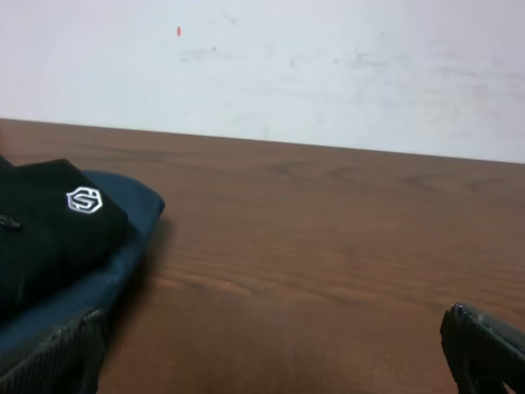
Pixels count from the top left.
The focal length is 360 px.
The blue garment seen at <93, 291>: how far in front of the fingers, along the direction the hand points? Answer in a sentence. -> The approach depth from the fingertips to the blue garment is about 11.1 cm.
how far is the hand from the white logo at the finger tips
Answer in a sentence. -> From the end effector fingertips to the white logo it is 19.7 cm.
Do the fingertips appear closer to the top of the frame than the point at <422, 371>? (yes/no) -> Yes.
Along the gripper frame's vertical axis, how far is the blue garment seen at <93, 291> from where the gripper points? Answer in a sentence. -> For the arm to point straight at the blue garment seen at <93, 291>, its up/down shift in the tool frame is 8.6 cm down.
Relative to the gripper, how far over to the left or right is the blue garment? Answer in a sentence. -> Measured left/right from the fingertips, the blue garment sits 12.0 cm to the left.
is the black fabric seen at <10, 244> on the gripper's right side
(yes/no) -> No
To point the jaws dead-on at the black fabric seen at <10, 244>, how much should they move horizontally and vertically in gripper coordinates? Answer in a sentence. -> In the end effector's frame, pointing the fingers straight at the black fabric seen at <10, 244> calls for a shift of 13.8 cm to the left and 3.1 cm down.
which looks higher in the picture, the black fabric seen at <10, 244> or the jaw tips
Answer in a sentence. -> In the picture, the black fabric seen at <10, 244> appears higher than the jaw tips.
